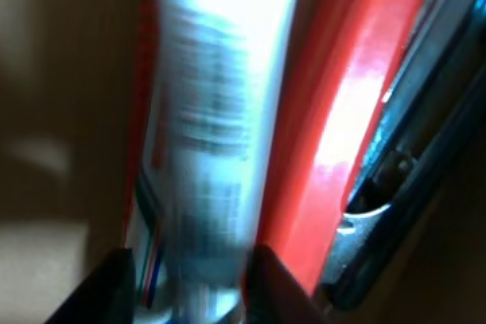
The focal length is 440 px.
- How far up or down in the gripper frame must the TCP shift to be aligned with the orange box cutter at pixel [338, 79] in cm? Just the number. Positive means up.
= 4.1
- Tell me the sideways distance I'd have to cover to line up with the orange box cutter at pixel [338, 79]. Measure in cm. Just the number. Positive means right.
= 3.1
